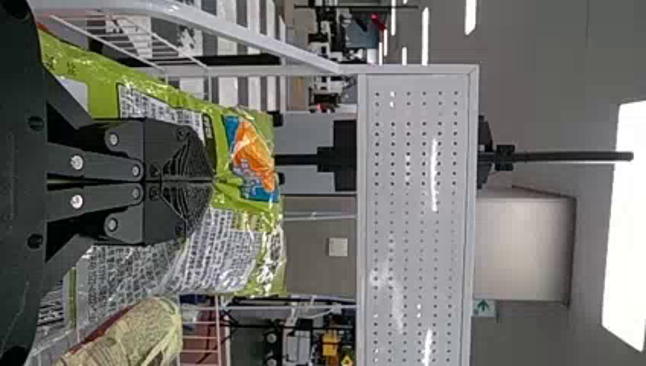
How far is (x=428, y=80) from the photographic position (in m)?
0.52
